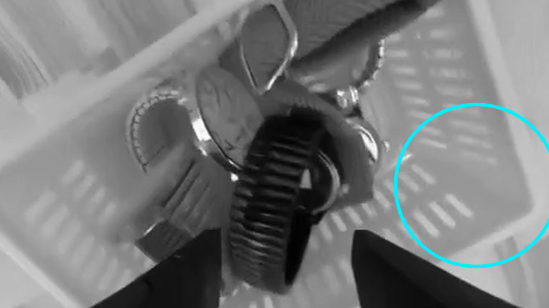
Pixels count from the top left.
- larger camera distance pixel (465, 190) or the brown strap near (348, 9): pixel (465, 190)
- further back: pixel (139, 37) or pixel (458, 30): pixel (139, 37)
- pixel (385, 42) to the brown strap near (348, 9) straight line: 2.8 inches
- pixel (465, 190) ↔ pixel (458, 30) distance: 2.6 inches
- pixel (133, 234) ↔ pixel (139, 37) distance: 3.1 inches
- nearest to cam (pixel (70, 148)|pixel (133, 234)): pixel (133, 234)
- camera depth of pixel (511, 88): 4.7 inches
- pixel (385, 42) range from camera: 6.2 inches
